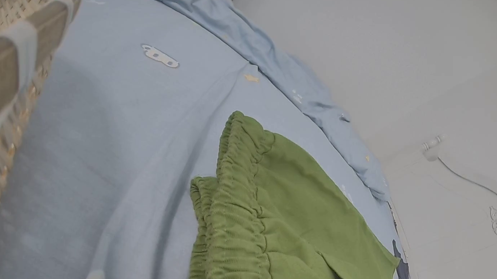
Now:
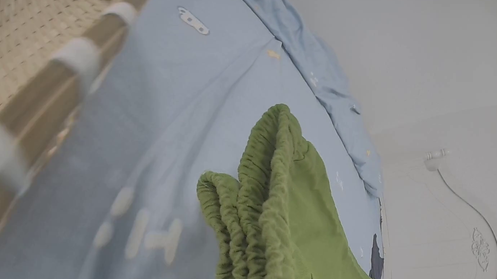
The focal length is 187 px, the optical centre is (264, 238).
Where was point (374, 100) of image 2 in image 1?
[358, 105]
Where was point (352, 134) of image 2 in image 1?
[348, 143]
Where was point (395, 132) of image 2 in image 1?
[387, 131]
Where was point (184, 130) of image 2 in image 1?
[160, 178]
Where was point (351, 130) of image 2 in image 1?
[346, 139]
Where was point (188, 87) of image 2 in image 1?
[160, 126]
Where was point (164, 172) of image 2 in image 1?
[139, 237]
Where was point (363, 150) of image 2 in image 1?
[362, 156]
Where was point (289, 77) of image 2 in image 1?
[272, 98]
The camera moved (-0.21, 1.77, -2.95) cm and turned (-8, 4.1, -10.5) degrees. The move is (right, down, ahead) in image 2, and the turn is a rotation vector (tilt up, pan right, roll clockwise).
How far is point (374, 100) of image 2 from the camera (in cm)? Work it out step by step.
Match in image 1: (358, 105)
Lens distortion: too large to triangulate
Depth by eye ≈ 116.9 cm
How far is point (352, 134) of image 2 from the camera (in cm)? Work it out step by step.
Match in image 1: (348, 143)
Lens distortion: too large to triangulate
Depth by eye ≈ 54.6 cm
